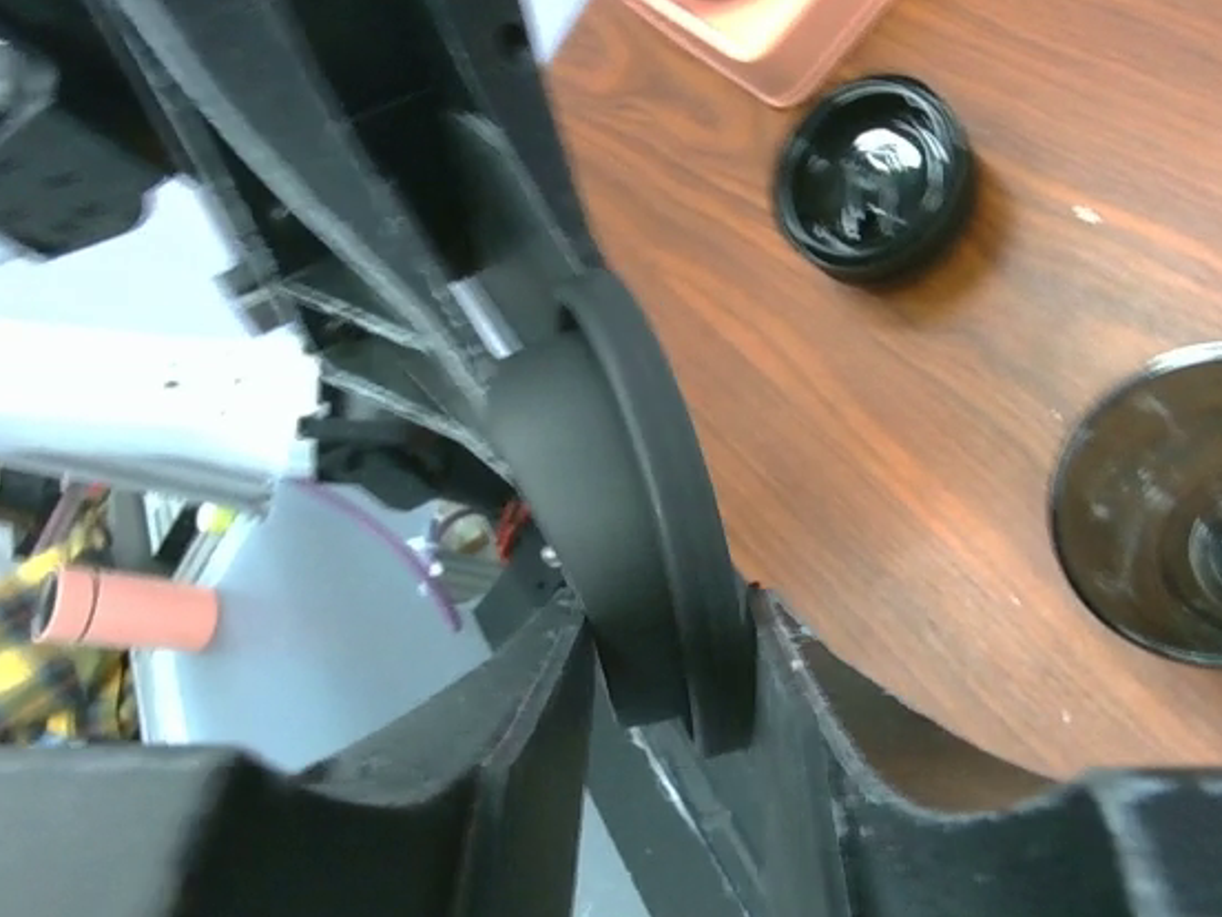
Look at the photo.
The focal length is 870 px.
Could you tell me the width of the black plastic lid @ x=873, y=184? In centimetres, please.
8.9 centimetres
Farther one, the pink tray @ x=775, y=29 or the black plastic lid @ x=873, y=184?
the pink tray
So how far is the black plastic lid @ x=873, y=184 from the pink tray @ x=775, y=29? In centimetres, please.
13.2 centimetres
